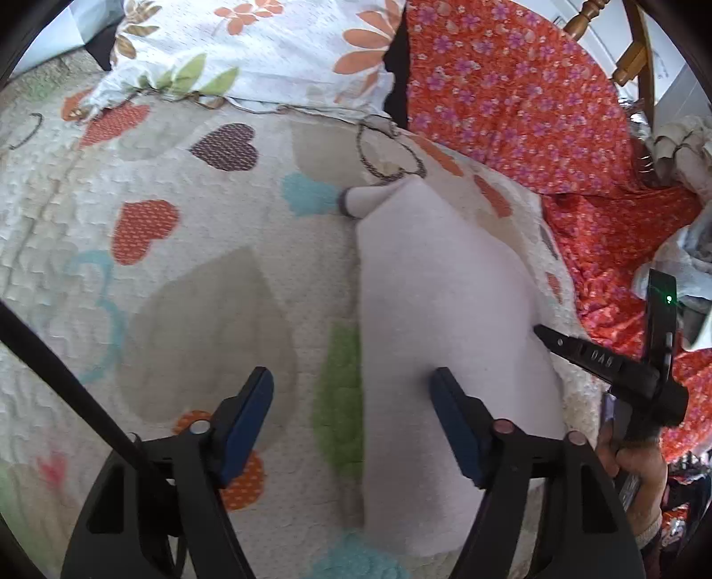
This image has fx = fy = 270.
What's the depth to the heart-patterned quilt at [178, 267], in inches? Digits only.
6.0
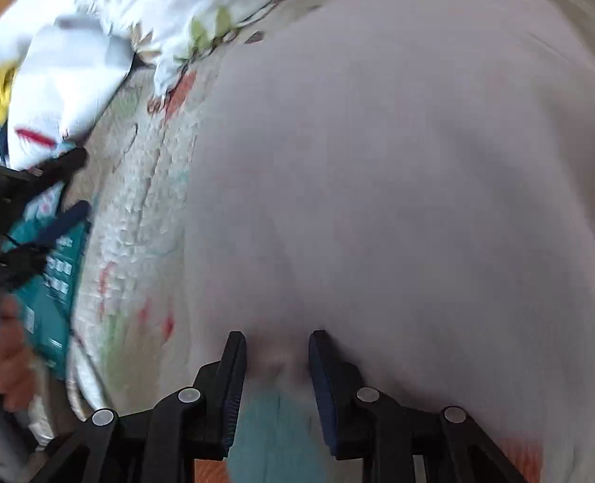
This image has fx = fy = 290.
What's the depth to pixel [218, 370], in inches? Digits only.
3.6
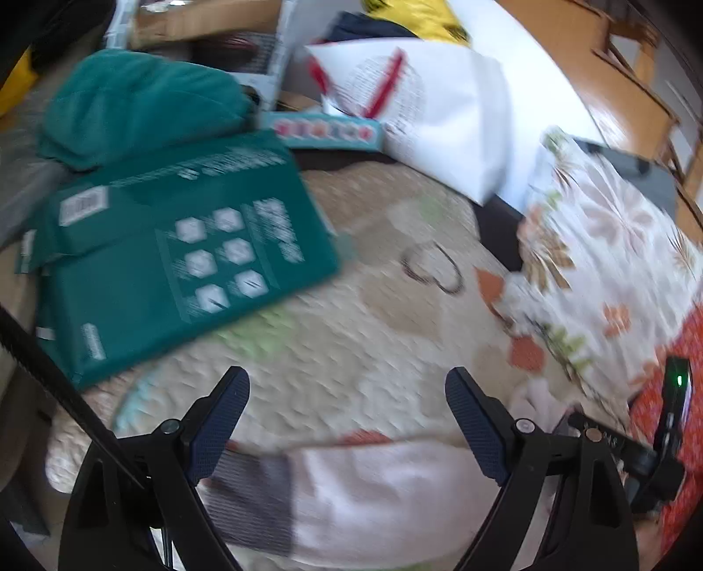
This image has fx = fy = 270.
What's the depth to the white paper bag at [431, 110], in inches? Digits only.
14.8
